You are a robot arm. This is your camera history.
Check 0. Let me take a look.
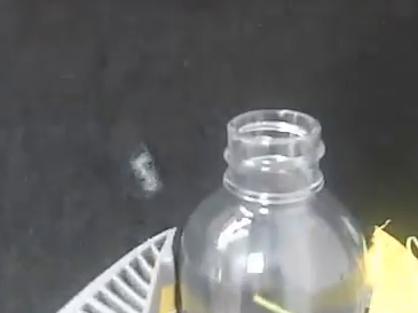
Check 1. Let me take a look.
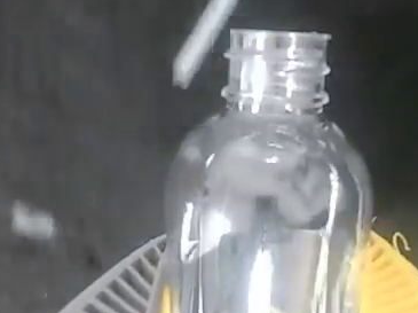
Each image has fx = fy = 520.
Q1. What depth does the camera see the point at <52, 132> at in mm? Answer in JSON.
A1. {"estimate_mm": 167}

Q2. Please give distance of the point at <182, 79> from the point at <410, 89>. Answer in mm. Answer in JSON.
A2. {"estimate_mm": 62}

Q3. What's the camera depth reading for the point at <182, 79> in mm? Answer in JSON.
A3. {"estimate_mm": 149}

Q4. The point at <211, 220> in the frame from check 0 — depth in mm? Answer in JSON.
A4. {"estimate_mm": 117}

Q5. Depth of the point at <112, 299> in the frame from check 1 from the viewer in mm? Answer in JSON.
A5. {"estimate_mm": 104}

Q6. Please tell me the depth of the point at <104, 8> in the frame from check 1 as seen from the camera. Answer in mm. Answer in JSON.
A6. {"estimate_mm": 153}

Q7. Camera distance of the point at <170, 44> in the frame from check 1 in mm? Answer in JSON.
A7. {"estimate_mm": 148}

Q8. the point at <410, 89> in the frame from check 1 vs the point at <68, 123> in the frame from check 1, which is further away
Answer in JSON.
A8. {"estimate": "point at <68, 123> in the frame from check 1"}

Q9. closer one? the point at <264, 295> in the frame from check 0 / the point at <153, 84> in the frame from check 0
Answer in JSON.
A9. {"estimate": "point at <264, 295> in the frame from check 0"}

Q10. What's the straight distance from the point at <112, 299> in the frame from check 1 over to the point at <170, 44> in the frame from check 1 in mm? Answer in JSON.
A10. {"estimate_mm": 75}

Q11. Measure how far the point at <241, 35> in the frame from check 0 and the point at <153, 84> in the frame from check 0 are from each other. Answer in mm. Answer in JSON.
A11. {"estimate_mm": 34}

